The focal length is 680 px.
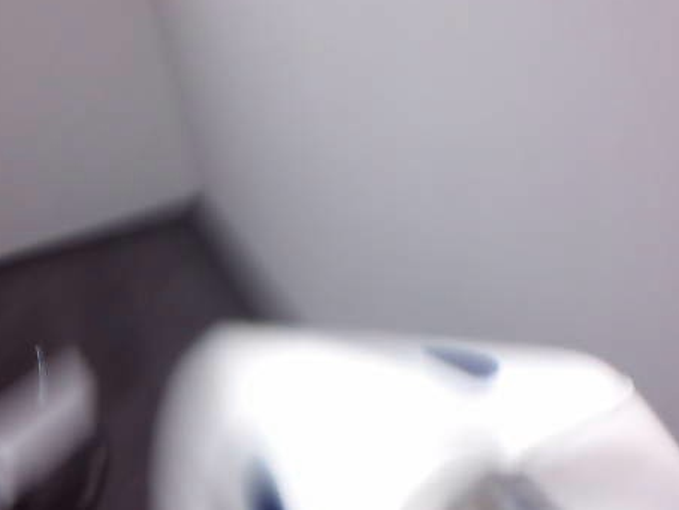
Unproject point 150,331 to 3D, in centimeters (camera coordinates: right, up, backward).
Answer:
(-75.4, -30.4, -270.2)

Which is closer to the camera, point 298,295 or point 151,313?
point 298,295

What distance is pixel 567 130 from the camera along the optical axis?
776 mm

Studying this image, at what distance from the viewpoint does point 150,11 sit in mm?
2491

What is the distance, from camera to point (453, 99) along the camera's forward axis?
37.80 inches

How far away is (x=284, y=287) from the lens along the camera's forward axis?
2031 millimetres

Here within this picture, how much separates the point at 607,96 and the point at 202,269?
2542mm

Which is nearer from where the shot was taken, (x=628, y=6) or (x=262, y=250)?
(x=628, y=6)

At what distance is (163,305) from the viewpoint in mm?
2858

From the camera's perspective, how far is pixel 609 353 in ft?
2.685

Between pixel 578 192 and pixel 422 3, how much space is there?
0.365 meters

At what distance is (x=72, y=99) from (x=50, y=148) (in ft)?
0.822

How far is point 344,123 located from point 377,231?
8.66 inches

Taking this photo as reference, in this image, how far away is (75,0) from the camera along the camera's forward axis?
7.745 feet

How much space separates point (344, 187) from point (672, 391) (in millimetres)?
796

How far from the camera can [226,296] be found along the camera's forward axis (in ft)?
9.355

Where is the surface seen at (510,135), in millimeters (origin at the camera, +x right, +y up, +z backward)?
(217, 152, -868)

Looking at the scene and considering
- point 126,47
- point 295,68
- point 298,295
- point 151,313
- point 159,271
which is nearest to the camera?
point 295,68

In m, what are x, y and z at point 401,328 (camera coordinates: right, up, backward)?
(0.122, -0.144, -1.353)

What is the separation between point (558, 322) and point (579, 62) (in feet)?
1.097

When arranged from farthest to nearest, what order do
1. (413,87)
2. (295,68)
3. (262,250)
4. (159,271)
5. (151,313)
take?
1. (159,271)
2. (151,313)
3. (262,250)
4. (295,68)
5. (413,87)

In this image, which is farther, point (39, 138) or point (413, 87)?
point (39, 138)

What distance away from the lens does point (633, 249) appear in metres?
0.737
